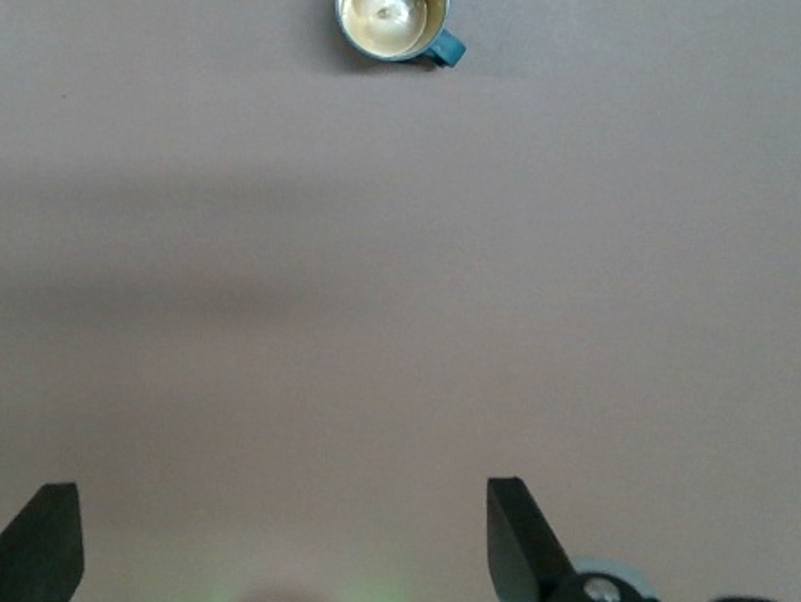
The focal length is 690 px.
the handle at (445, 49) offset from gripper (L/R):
Right 0.101 meters
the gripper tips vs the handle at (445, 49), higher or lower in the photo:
Lower
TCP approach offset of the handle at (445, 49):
0.387 meters
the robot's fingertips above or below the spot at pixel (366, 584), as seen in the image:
Above
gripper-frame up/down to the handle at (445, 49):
Up 0.162 meters
